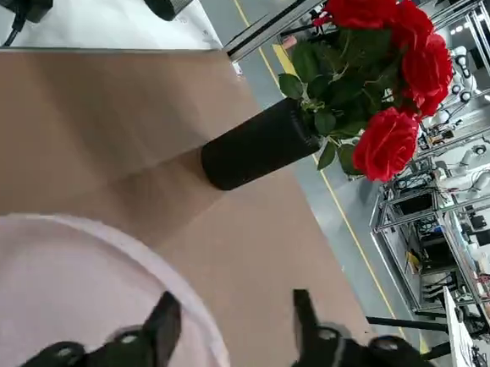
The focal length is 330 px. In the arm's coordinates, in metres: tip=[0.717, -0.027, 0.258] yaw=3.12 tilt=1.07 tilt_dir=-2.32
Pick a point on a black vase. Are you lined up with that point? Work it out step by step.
Black vase: at (274, 139)
Where the gripper would land if it went straight down: (29, 350)
Gap right in the image ≈ 0.182 m
Gap up in the image ≈ 0.291 m
Image right, in the arm's axes = (cos(yaw), sin(yaw)) = (cos(3.12), sin(3.12)) = (-1.000, 0.022)
Image up, in the arm's axes = (-sin(yaw), cos(yaw)) = (-0.022, -1.000)
Move = gap right × image right + gap up × image up = 0.182 × (-1.000, 0.022) + 0.291 × (-0.022, -1.000) = (-0.188, -0.287) m
Goal = tip + move = (0.717, -0.027) + (-0.188, -0.287) = (0.529, -0.314) m
Length of the move = √((-0.188)² + (-0.287)²) = 0.343 m
Lined up (within 0.02 m)? 0.343 ≥ 0.02, so no
